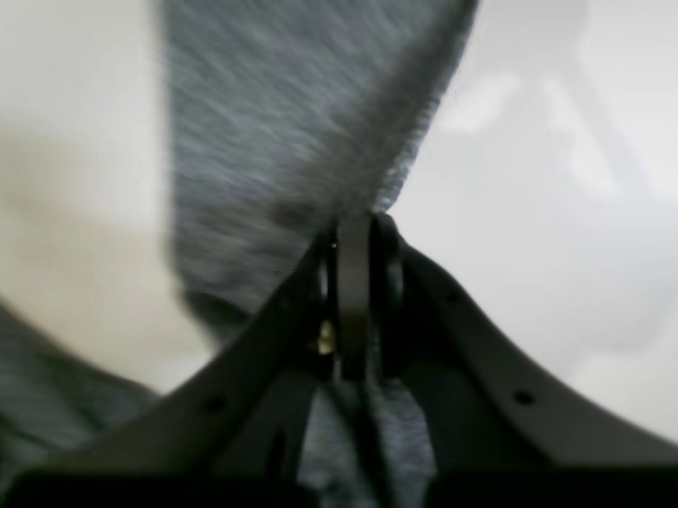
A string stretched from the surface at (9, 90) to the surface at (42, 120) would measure 17 millimeters.
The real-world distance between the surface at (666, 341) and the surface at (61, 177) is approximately 298 millimeters.
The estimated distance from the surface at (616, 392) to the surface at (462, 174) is 144 millimeters.
